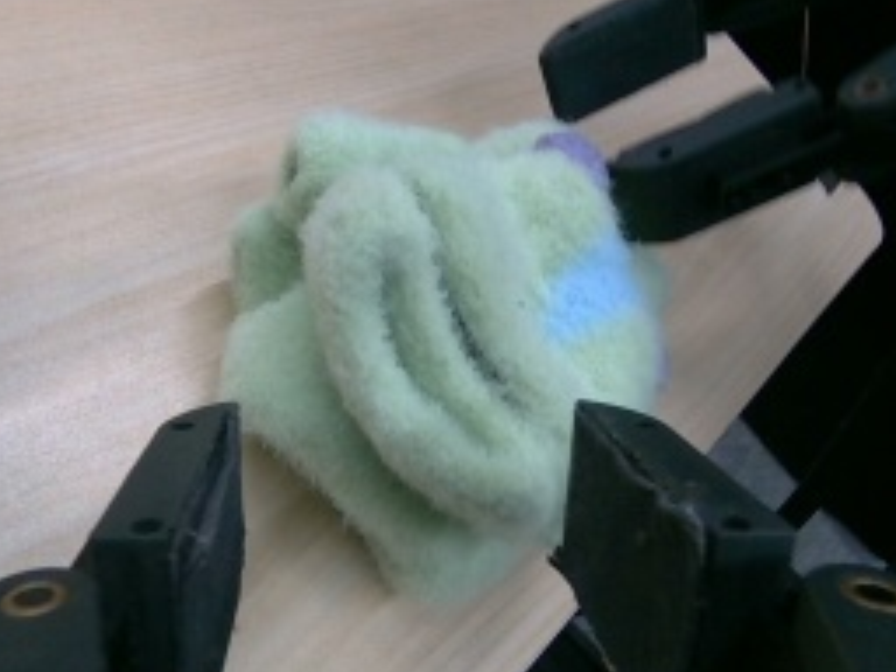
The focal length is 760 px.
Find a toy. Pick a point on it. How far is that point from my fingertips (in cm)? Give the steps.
Where the fingertips would meet: pixel (415, 456), depth ≈ 11.4 cm
Toy: pixel (449, 344), depth ≈ 12.9 cm
Forward = object depth - fingertip depth = 12.9 - 11.4 = 1.5 cm
Right of the fingertips ≈ 0.7 cm
Down from the fingertips ≈ -1.8 cm
Total distance = √(forward² + right² + down²) = √(1.5² + 0.7² + (-1.8)²) = 2.4 cm
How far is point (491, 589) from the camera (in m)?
0.164
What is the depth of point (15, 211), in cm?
15.0
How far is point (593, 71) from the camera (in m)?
0.191
